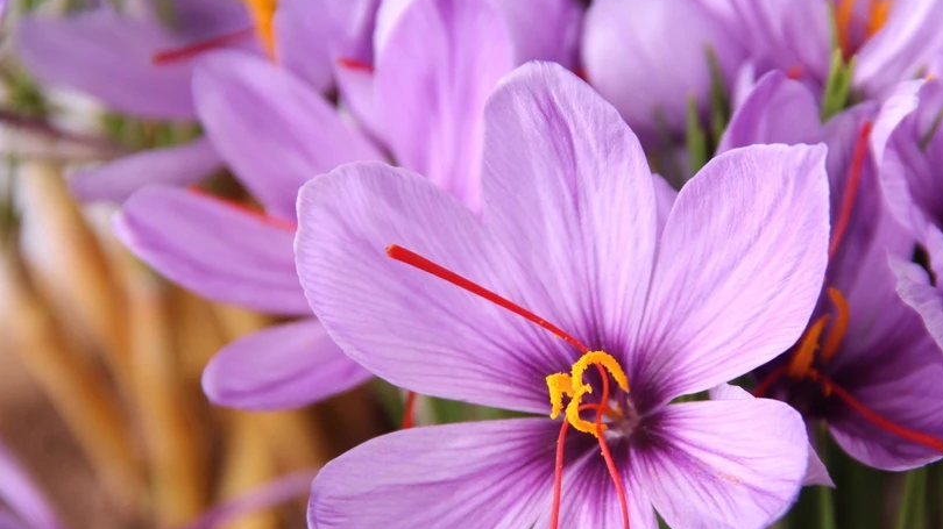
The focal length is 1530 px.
Distance of the purple crocus flower at column 571, row 351 from the lens (millimeters)? Return JSON. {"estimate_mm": 153}
the depth at the red stigma at column 477, row 290 (millimeters)? Return JSON. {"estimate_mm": 142}
Is it the case that the pale purple petal at column 571, row 202 is closer to the camera than point column 63, row 69? Return JSON. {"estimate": true}
Need the farther of point column 408, row 138 and point column 812, row 241 from the camera. Return JSON. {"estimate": "point column 408, row 138"}
Distance, the pale purple petal at column 571, row 202 to the red stigma at column 477, row 290 (millimeters)? Return JSON. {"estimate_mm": 12}
Say the depth of point column 422, row 26. (in millimeters) Return JSON. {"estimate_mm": 152}
How far is the purple crocus flower at column 571, row 351 from point column 63, row 69 (millimeters)? Return JSON. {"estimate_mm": 84}
